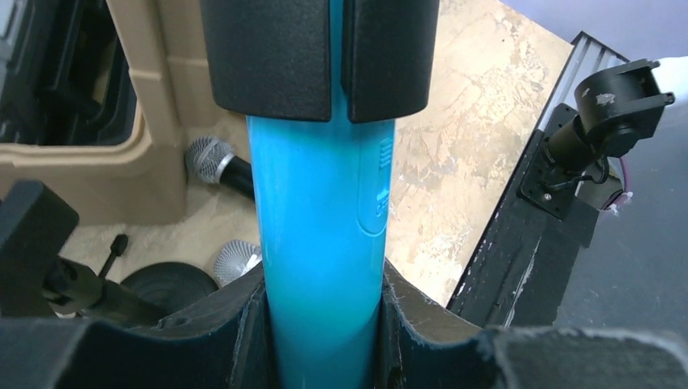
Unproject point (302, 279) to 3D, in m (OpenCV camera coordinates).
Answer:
(-0.012, 0.020, 0.086)

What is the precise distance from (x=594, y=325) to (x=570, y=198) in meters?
0.162

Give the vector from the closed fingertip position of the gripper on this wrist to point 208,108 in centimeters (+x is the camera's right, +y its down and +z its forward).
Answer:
(-7.1, -7.4, 4.5)

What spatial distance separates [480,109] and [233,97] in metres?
0.513

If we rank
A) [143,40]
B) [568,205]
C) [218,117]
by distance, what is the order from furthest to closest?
[568,205]
[218,117]
[143,40]

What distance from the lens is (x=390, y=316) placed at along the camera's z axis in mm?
85

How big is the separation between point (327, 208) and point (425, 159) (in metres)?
0.406

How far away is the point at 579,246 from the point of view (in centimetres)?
44.5

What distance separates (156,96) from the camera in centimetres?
16.3

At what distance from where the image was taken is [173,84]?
0.168 metres

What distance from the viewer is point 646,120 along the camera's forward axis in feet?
1.211

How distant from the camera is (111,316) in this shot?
0.213 meters

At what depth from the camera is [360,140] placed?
0.241ft

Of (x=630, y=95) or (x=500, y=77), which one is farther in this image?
(x=500, y=77)

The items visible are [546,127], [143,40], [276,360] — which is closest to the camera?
[276,360]

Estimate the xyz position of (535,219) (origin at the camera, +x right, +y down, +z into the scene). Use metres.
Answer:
(0.242, 0.028, 0.452)

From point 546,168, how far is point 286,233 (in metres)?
0.492

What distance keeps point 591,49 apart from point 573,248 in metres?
0.408

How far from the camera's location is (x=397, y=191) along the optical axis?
439 millimetres

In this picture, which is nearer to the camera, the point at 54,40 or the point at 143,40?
the point at 143,40

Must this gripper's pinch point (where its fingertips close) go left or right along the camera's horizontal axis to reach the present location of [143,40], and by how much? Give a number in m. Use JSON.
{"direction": "left", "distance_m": 0.075}

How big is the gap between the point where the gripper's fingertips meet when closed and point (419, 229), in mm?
290

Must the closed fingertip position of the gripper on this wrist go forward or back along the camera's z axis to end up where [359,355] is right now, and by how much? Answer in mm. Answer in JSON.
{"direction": "back", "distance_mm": 48}

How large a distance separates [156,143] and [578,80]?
652mm

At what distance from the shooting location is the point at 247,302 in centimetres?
8.6

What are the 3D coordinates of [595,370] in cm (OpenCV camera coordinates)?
(2.2, 1.6, 3.1)

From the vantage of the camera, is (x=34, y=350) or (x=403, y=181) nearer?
(x=34, y=350)
